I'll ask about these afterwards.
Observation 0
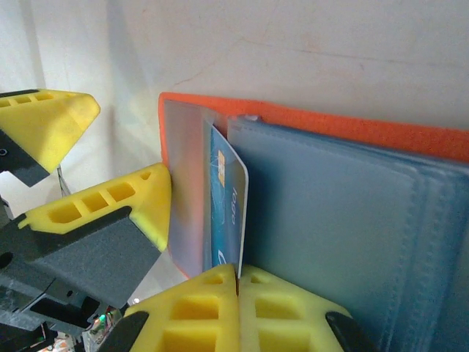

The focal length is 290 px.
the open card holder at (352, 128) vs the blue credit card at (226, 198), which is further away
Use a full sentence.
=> From the camera's viewpoint, the farther of the open card holder at (352, 128) and the blue credit card at (226, 198) is the blue credit card.
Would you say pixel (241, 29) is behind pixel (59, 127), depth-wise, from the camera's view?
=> nope
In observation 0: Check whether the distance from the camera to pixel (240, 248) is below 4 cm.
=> nope
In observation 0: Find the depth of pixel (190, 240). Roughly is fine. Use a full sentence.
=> Seen from the camera, pixel (190, 240) lies at a depth of 15 cm.
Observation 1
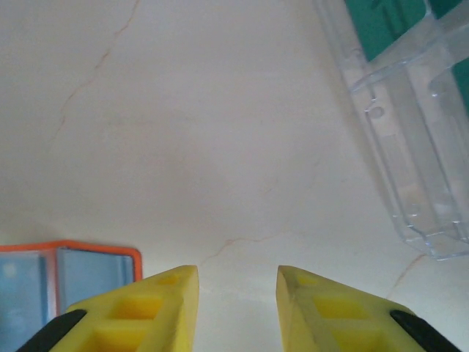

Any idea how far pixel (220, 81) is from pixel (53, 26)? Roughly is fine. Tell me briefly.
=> The distance from pixel (220, 81) to pixel (53, 26) is 15 cm.
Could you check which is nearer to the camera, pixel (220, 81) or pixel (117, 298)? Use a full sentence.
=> Of pixel (220, 81) and pixel (117, 298), the shallower in depth is pixel (117, 298).
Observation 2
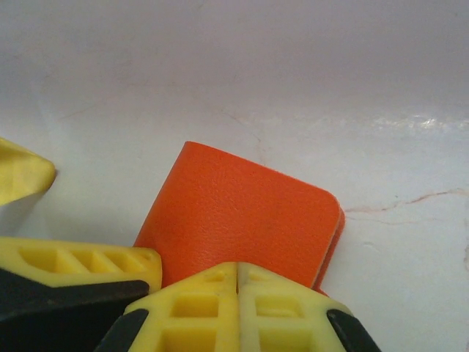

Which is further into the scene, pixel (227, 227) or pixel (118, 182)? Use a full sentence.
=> Looking at pixel (227, 227) and pixel (118, 182), the one further back is pixel (118, 182).
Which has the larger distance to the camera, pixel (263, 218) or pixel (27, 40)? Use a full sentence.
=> Between pixel (263, 218) and pixel (27, 40), the more distant from the lens is pixel (27, 40).
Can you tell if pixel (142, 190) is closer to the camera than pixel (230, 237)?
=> nope
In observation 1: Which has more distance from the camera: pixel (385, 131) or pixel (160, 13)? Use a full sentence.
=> Between pixel (160, 13) and pixel (385, 131), the more distant from the lens is pixel (160, 13).
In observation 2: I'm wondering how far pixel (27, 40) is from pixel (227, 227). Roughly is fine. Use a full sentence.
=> Measured point to point, pixel (227, 227) and pixel (27, 40) are 21 cm apart.
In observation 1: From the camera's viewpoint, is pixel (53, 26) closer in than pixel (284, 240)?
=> nope
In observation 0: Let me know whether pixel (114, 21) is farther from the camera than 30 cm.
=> nope
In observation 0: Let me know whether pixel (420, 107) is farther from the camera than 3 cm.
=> yep
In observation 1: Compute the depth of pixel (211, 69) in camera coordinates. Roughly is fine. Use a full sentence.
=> Judging by eye, pixel (211, 69) is 19 cm from the camera.
